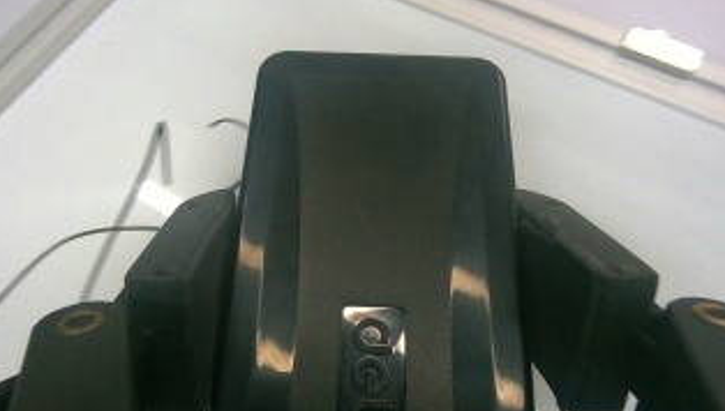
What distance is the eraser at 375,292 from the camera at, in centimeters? Approx. 7.6 cm.
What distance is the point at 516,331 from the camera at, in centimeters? Approx. 7.5 cm.
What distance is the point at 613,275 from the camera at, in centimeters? Approx. 6.5 cm.
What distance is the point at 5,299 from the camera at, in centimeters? Approx. 11.1 cm.
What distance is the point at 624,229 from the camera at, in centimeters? Approx. 12.0 cm.
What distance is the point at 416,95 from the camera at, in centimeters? Approx. 9.2 cm.
